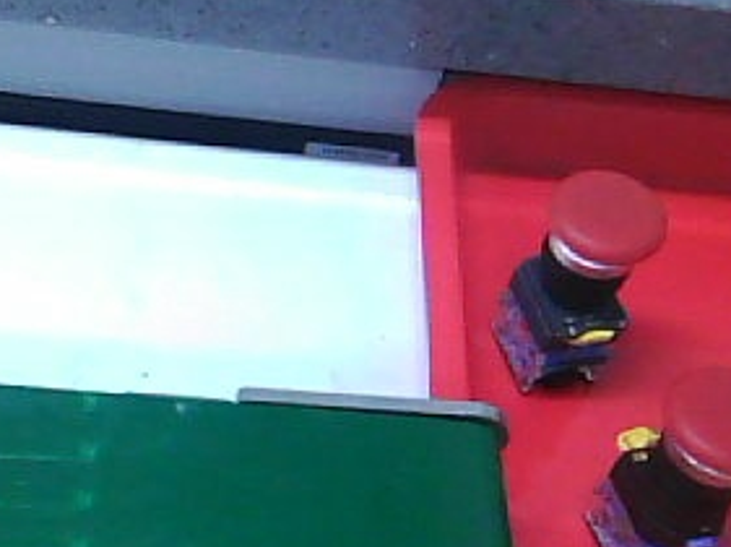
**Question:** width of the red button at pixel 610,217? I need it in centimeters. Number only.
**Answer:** 3.6

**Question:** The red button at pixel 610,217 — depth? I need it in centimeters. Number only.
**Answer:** 40.7

